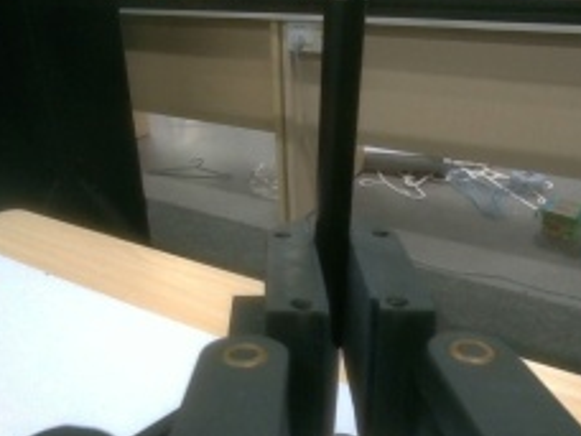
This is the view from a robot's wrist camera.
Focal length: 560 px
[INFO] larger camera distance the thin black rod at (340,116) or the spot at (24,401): The spot at (24,401).
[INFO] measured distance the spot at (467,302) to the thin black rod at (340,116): 147 cm.
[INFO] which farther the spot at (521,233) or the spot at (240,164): The spot at (240,164).
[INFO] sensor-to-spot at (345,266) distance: 10 cm.
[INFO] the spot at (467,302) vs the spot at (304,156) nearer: The spot at (467,302).
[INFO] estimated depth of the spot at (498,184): 203 cm.
